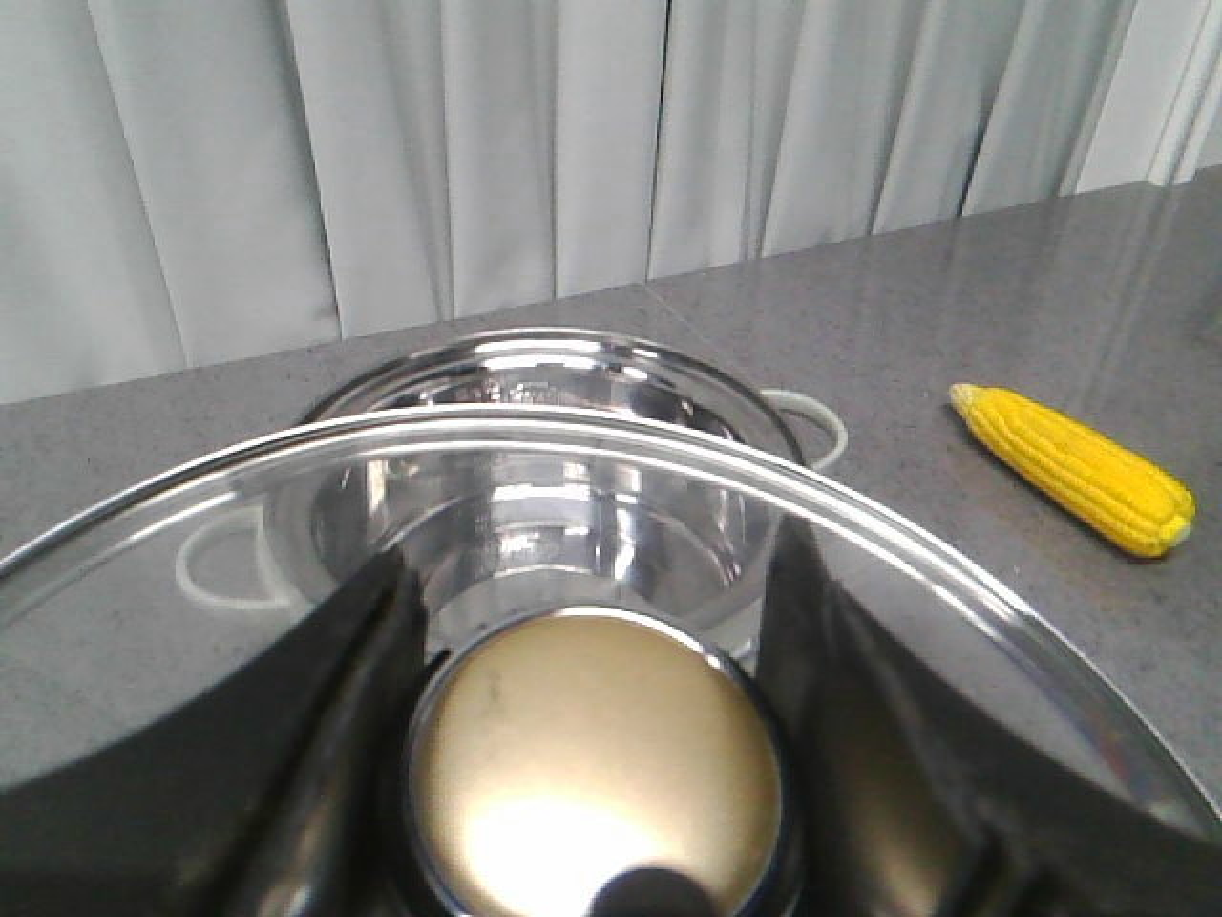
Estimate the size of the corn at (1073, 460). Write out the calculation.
Physical size ≈ 17.3 cm
Endpoints: (965, 384), (1183, 538)
Size in the image = √((1183 - 965)² + (538 - 384)²) = 267 px
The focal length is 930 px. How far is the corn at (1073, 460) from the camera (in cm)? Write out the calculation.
Distance = focal length · physical size / size in the image = 930 · 17.3 / 267 = 60.3 cm
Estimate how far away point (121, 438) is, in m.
0.636
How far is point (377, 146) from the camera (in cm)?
67.8
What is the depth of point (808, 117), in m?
0.851
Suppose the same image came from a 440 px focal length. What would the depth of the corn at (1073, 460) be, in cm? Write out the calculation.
Distance = focal length · physical size / size in the image = 440 · 17.3 / 267 = 28.5 cm
